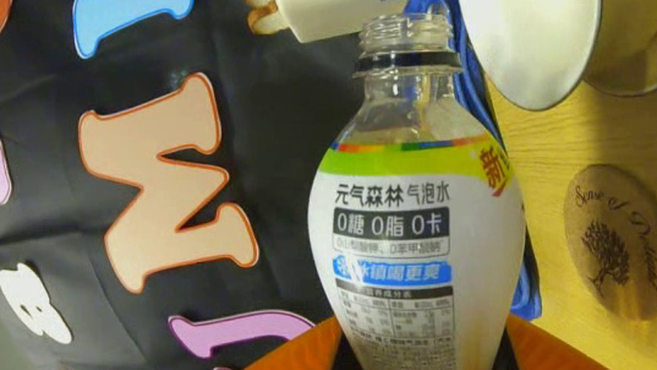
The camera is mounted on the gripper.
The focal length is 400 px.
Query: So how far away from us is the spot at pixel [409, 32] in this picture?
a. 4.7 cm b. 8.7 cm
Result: b
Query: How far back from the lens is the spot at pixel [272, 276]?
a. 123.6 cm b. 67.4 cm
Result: b
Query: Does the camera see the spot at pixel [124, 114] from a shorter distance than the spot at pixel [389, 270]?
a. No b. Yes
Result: a
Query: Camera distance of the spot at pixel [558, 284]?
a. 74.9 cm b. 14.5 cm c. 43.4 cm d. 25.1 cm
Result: d
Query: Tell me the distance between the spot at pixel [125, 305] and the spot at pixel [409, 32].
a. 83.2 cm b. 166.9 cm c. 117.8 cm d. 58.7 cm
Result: a
